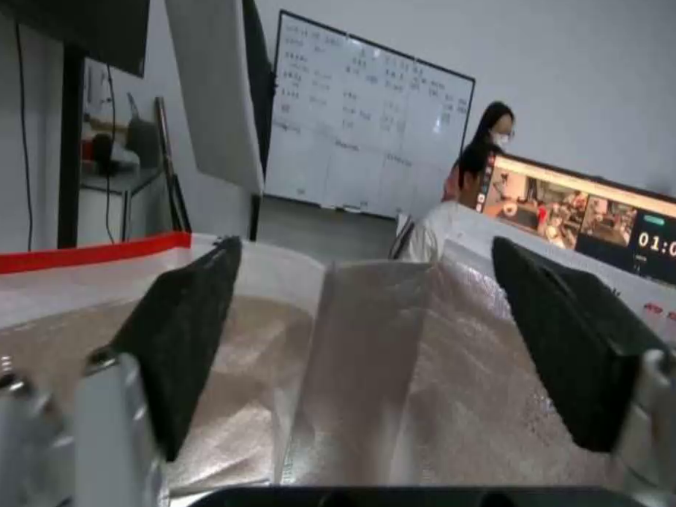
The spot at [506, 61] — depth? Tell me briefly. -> Somewhere near 2.95 meters.
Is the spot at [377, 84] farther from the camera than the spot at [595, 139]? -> No.
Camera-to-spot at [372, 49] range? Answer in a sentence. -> The depth is 2.59 meters.
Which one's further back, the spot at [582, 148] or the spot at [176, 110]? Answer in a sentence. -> That would be the spot at [582, 148].
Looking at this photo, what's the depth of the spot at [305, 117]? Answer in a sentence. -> I'd estimate 2.57 meters.
